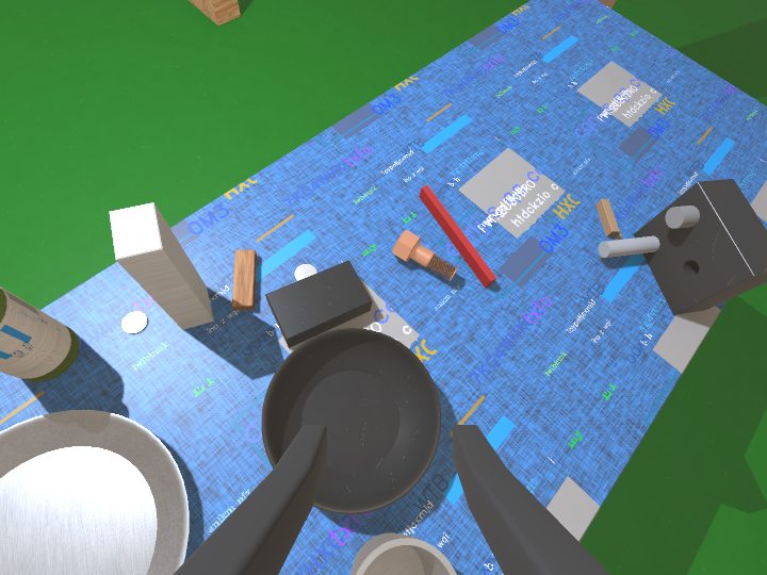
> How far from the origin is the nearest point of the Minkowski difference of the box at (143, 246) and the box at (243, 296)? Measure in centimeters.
2.2 cm
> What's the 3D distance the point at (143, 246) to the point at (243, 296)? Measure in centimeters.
14.6 cm
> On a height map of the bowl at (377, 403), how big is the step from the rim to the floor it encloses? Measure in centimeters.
4.0 cm
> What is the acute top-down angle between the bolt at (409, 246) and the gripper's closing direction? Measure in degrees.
32 degrees
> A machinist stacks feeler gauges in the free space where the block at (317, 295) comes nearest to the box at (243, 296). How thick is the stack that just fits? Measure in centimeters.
1.4 cm
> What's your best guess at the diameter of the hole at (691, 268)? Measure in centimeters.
2.0 cm
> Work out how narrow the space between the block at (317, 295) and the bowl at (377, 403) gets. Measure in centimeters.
1.8 cm
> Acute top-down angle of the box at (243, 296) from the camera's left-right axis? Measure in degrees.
85 degrees
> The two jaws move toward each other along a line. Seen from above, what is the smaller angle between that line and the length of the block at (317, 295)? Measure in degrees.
28 degrees
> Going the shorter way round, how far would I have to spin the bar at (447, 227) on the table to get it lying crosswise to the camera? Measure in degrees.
59 degrees
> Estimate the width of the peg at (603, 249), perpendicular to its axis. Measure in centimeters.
2.0 cm
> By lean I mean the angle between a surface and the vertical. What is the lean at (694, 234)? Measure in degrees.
0 degrees
